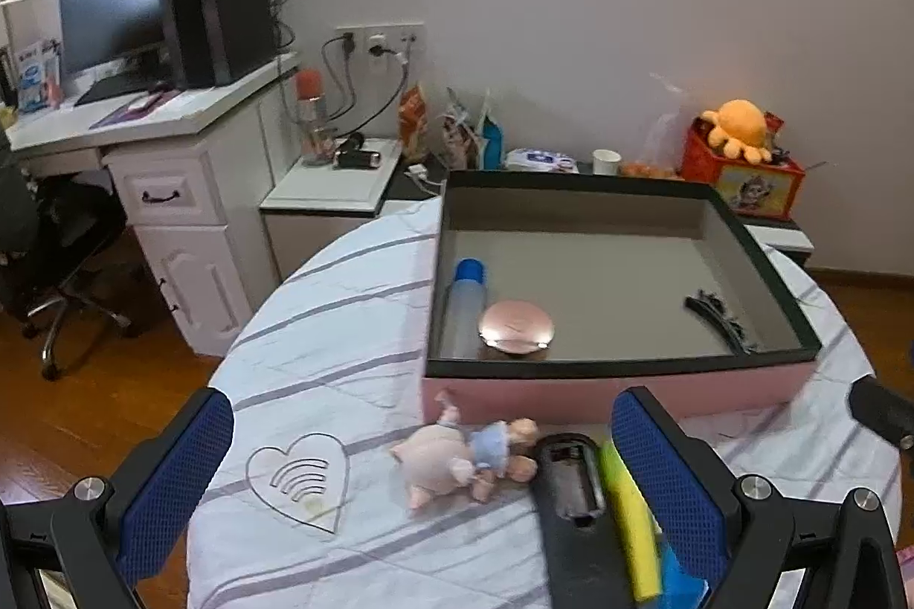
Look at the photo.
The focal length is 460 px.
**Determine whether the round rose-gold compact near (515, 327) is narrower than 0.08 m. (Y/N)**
Y

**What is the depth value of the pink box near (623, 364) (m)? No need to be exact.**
0.24 m.

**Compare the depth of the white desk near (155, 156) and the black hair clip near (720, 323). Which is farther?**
the white desk

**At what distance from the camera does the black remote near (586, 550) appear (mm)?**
It's about 192 mm away.

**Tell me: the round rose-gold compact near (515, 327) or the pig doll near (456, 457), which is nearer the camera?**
the pig doll

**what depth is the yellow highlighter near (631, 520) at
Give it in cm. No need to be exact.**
20 cm.

